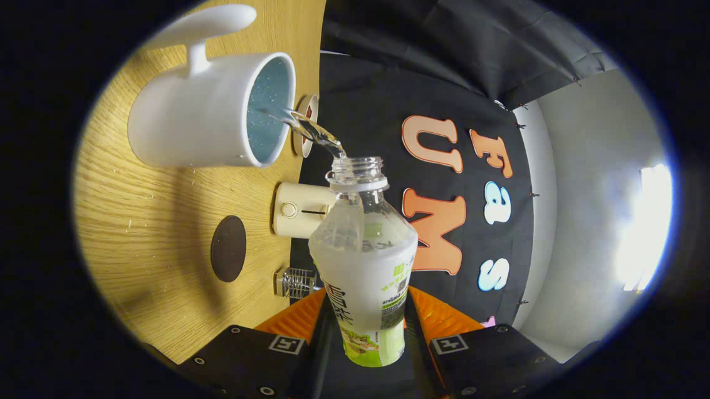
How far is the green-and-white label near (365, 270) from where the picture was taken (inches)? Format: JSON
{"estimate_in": 3.4}
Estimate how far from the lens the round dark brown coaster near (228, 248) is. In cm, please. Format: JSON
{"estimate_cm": 20.9}
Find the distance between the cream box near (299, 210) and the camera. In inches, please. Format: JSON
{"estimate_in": 14.5}
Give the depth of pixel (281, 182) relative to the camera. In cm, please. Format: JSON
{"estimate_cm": 42.7}
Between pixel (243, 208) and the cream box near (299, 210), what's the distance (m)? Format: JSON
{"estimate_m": 0.124}
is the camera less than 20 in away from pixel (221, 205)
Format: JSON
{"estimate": true}
